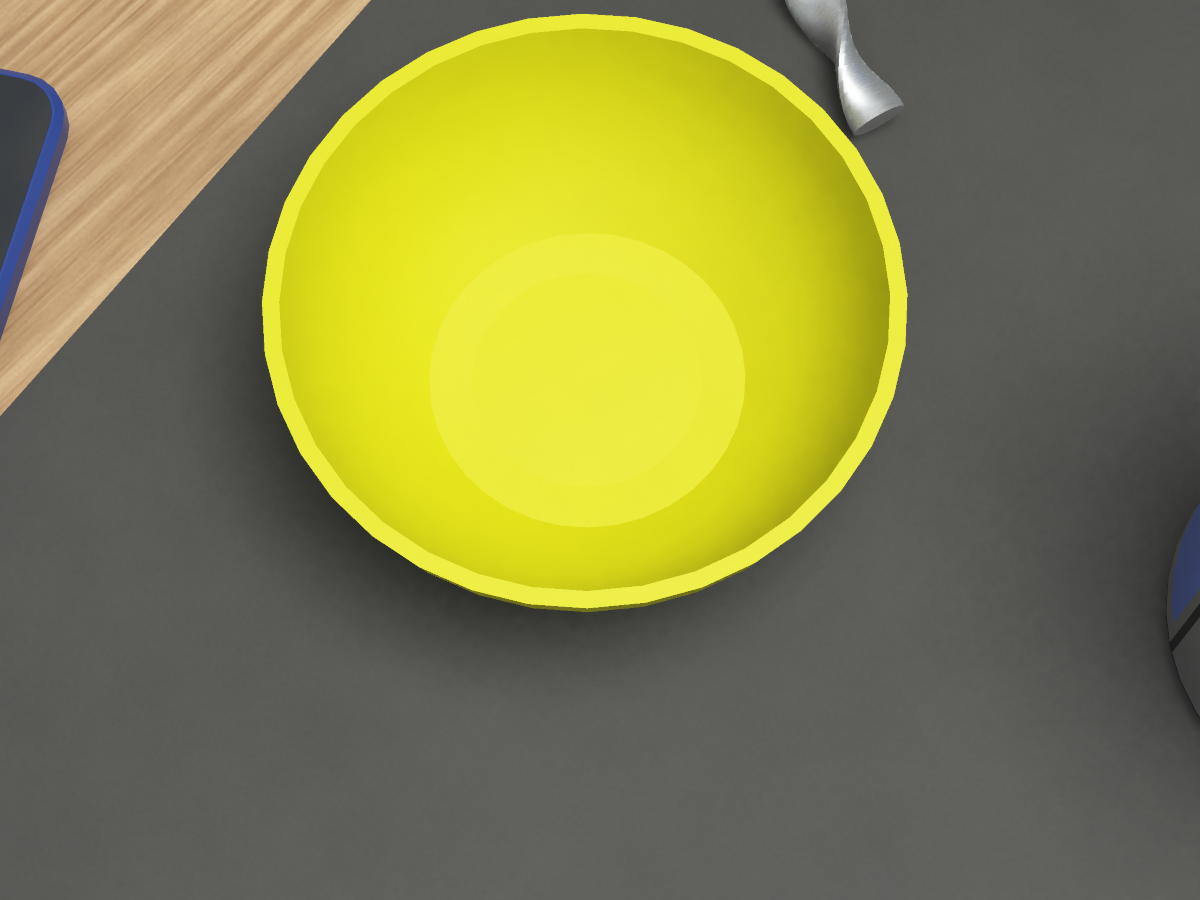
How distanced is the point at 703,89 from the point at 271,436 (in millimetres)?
104

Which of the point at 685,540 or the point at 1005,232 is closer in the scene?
the point at 685,540

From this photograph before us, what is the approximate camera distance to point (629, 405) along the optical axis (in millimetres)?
470

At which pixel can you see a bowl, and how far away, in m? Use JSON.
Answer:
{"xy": [584, 311], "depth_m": 0.476}

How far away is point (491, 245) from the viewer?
0.48 m

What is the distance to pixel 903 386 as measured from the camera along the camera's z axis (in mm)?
475

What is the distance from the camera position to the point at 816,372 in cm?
45.8

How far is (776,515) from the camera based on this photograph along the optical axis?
0.44 metres

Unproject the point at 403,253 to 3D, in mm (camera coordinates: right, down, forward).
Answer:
(-37, -37, 470)

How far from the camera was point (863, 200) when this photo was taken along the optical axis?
44.3cm

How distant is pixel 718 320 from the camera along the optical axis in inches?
18.70

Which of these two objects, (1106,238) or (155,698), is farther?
(1106,238)

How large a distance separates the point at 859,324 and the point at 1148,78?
0.09 metres

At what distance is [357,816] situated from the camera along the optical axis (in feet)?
1.47

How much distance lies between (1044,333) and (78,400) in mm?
185

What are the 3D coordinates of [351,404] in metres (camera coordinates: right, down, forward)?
(-0.045, -0.008, 0.454)

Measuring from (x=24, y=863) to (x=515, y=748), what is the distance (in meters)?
0.09
